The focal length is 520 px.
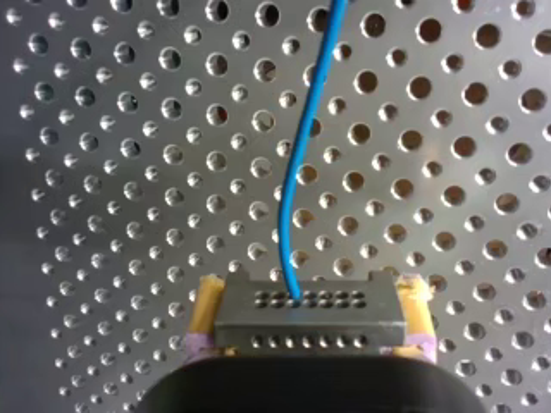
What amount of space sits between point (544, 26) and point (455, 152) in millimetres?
52

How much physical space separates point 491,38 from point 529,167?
50 mm

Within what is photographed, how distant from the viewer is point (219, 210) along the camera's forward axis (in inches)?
9.29

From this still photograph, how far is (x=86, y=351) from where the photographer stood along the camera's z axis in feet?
0.939

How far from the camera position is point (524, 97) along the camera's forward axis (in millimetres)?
188

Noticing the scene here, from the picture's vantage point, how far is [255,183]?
0.736 ft

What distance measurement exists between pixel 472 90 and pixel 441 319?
0.099m

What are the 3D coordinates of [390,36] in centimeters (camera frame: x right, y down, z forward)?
(4.2, -6.2, 19.0)

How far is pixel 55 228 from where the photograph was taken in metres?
0.262

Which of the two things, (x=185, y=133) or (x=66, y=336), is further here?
(x=66, y=336)

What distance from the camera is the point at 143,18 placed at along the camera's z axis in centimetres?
21.2

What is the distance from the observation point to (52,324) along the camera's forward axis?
285mm

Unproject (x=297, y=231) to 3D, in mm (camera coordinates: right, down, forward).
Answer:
(9, 11, 228)

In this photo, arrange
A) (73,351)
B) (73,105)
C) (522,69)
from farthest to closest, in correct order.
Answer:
(73,351)
(73,105)
(522,69)

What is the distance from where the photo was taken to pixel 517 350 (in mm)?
220

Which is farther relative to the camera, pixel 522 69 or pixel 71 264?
pixel 71 264

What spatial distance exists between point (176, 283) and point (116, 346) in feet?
0.190

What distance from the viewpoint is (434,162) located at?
8.08 inches

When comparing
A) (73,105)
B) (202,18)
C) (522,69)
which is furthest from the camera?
(73,105)

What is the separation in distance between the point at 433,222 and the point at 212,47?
0.114 m

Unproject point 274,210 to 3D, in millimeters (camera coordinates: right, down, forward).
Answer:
(0, 2, 226)

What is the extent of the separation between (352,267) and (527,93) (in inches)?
3.89

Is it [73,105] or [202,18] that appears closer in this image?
[202,18]
